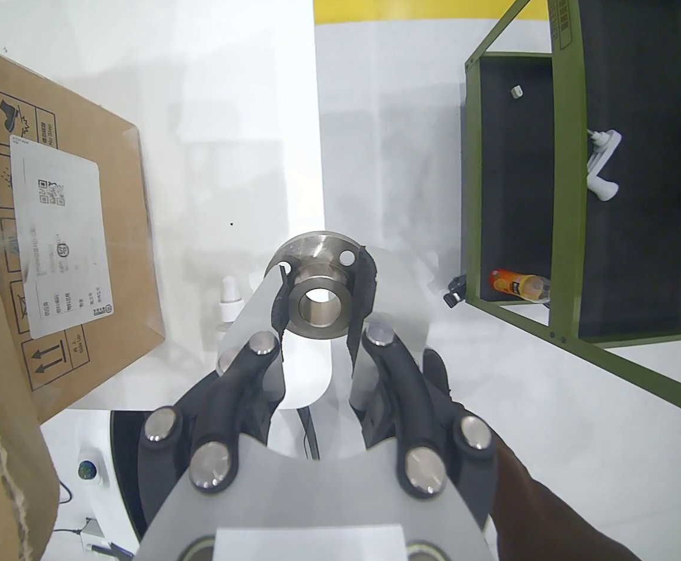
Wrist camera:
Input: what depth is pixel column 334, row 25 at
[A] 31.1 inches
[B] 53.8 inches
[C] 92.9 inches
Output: [A]
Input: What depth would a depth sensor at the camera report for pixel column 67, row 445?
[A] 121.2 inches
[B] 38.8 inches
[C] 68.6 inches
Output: [B]
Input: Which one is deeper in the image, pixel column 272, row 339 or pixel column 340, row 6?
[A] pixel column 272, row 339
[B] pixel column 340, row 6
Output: [B]
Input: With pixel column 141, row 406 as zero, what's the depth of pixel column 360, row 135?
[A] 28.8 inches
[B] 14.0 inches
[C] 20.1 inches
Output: [C]
